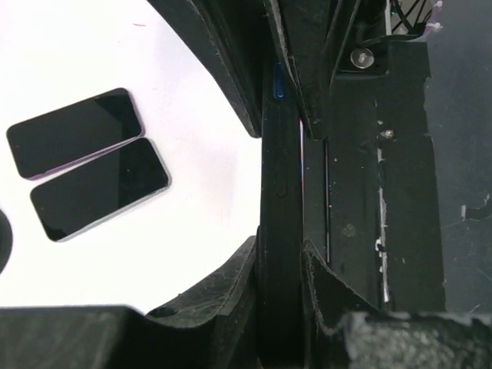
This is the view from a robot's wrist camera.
Q: How far is the phone at x=68, y=135 from where the picture was taken?
A: 77.1 centimeters
B: 42.2 centimeters
C: 140.7 centimeters
D: 256.9 centimeters
A: B
